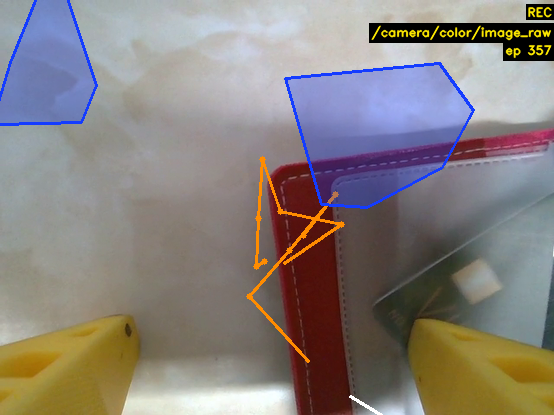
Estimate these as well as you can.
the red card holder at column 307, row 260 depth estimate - 8.9 cm
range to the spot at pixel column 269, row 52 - 8.6 cm
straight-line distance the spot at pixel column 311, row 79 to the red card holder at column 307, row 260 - 4.7 cm
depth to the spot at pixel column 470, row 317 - 9.4 cm
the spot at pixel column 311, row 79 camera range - 8.8 cm
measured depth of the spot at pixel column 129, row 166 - 8.8 cm
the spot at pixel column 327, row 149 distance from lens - 9.1 cm
